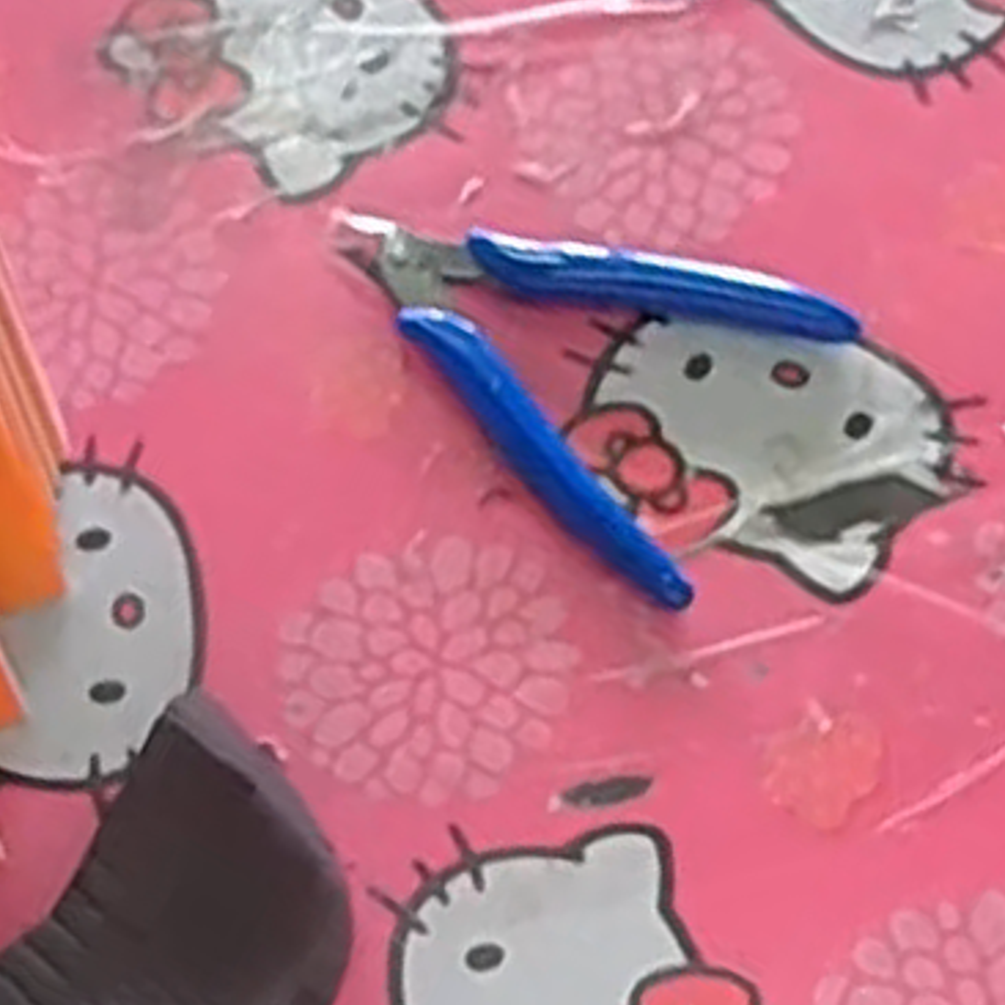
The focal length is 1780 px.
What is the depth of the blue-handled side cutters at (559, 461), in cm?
42.4
